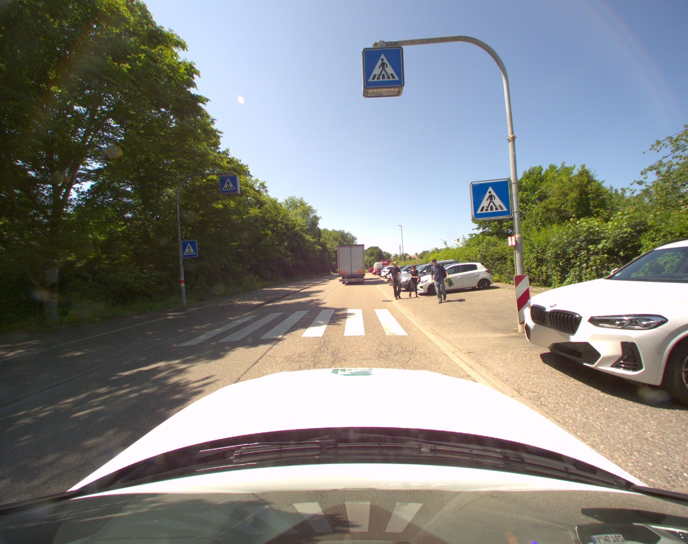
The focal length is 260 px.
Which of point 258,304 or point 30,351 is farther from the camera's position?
point 258,304

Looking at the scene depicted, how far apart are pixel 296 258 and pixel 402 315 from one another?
34.4 meters

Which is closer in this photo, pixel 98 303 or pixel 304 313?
pixel 304 313

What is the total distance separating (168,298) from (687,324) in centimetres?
1692

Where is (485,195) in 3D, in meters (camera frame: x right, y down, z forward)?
(2.89, -1.57, 5.43)

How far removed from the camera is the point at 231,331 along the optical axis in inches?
282

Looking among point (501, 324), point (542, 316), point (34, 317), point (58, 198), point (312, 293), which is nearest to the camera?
point (542, 316)

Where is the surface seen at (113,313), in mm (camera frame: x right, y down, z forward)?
(-9042, 1619, 9894)

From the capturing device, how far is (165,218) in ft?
44.1

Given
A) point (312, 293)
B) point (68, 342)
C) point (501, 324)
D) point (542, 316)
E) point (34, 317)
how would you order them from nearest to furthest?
1. point (542, 316)
2. point (501, 324)
3. point (68, 342)
4. point (34, 317)
5. point (312, 293)

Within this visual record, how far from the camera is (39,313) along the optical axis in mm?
9201

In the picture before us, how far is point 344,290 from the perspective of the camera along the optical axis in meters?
18.2

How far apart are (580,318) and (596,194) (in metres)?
15.8

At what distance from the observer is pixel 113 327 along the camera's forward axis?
8.36 metres

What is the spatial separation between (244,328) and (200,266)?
12270 millimetres

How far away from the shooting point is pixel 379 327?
22.2 ft

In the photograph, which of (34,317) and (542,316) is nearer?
(542,316)

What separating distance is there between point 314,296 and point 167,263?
8.43m

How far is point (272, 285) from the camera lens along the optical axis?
28.1m

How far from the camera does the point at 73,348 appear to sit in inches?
239

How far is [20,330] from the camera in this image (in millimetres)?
8403

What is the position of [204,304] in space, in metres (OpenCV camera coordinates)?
(-7.47, 1.75, 13.33)

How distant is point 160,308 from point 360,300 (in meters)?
9.34
